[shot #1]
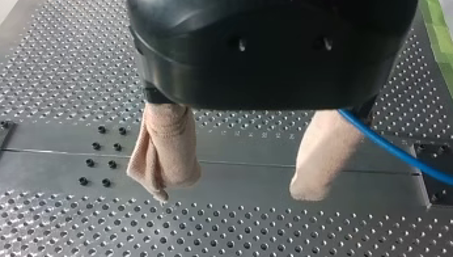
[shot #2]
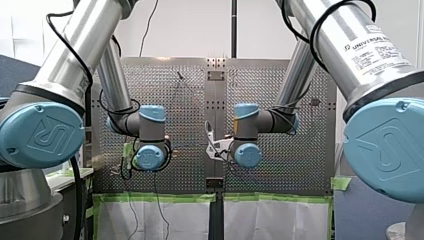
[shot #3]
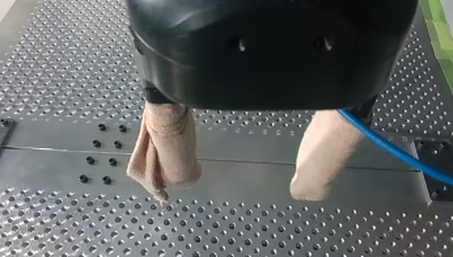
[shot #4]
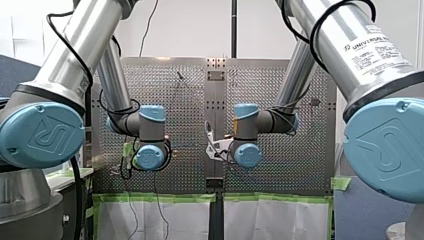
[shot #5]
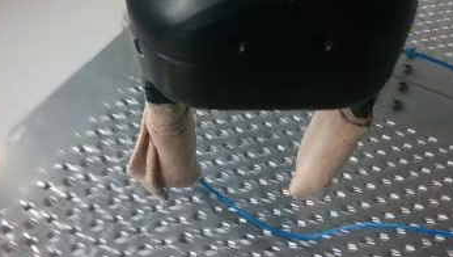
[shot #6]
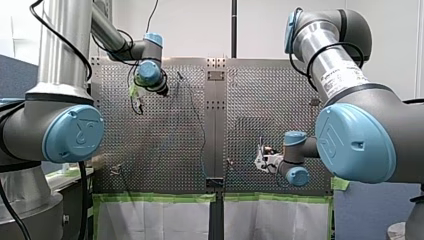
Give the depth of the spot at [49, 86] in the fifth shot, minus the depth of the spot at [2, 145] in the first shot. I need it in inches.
-7.8 inches
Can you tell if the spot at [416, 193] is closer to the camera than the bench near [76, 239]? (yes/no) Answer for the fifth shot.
No
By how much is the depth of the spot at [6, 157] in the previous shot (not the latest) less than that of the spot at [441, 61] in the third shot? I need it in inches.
15.1 inches
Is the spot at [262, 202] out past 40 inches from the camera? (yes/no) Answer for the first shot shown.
No
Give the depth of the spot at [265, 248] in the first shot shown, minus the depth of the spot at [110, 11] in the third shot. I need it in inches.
-12.6 inches
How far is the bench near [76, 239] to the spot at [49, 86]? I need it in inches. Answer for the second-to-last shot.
6.2 inches
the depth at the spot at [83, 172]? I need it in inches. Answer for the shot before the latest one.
12.1 inches
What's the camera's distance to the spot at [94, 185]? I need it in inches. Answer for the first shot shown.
20.6 inches
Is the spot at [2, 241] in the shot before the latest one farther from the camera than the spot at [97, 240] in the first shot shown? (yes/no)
No
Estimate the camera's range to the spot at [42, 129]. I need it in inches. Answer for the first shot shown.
23.1 inches
